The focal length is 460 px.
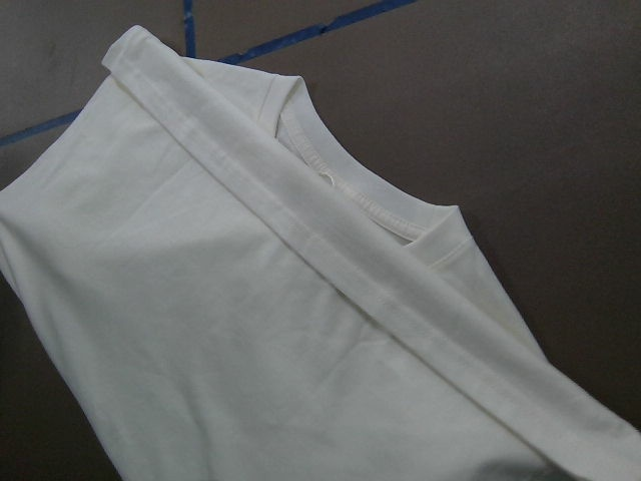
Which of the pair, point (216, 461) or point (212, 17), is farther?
point (212, 17)

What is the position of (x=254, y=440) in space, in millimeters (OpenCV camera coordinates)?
(-46, 140, 322)

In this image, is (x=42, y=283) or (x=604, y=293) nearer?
(x=604, y=293)

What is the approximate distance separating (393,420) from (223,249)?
0.565ft

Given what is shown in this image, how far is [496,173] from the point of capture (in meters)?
0.301

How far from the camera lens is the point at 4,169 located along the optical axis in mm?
484

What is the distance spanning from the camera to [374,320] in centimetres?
31.1

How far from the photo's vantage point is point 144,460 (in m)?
0.351

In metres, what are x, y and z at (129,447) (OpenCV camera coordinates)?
(-0.149, 0.161, 0.358)

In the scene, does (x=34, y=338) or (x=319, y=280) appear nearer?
(x=319, y=280)

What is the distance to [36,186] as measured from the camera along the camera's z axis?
446mm

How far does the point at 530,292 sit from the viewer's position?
282 mm

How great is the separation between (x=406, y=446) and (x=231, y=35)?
13.75 inches

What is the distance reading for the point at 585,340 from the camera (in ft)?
0.877

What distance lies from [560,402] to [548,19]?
0.243 metres

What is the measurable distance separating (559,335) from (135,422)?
310 millimetres

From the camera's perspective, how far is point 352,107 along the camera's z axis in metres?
0.347

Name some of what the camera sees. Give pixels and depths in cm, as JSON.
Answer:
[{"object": "sleeve", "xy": [350, 271], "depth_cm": 32.0}]
